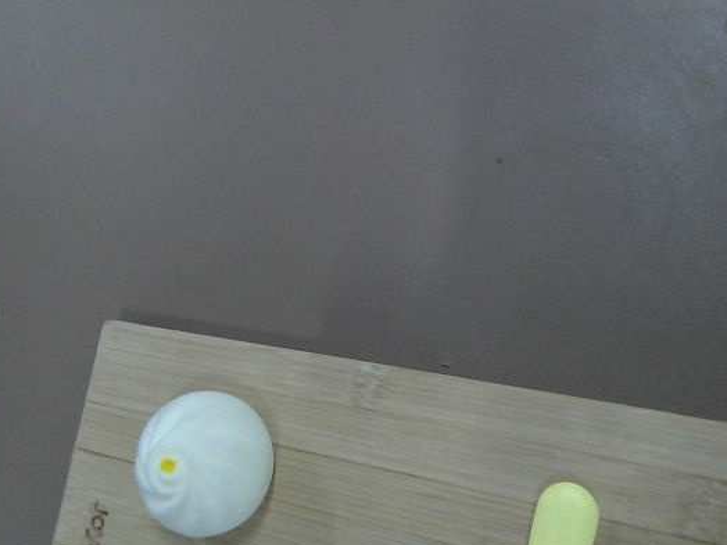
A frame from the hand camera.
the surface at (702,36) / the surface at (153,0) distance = 11.5 in
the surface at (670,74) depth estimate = 10.7 in
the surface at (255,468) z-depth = 10.2 in
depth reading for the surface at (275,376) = 11.2 in
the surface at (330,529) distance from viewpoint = 10.4 in
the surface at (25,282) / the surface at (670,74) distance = 13.7 in
